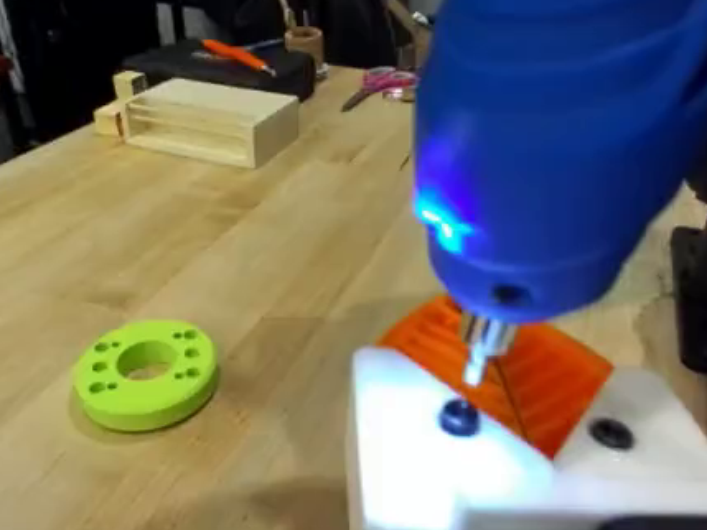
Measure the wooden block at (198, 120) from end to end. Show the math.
Actual size ≈ 21.5 cm
Edge pixels: (123, 109), (298, 136)
Size in pixels = sqrt((298 - 123)^2 + (136 - 109)^2) = 177 px
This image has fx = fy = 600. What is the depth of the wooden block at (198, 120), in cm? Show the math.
Distance = focal length * actual size / size in pixels = 600 * 21.5 / 177 = 72.9 cm
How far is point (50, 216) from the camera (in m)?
0.586
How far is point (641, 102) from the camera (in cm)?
7.8
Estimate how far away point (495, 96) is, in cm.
8.3
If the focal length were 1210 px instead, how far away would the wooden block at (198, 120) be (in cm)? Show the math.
Distance = focal length * actual size / size in pixels = 1210 * 21.5 / 177 = 147.0 cm
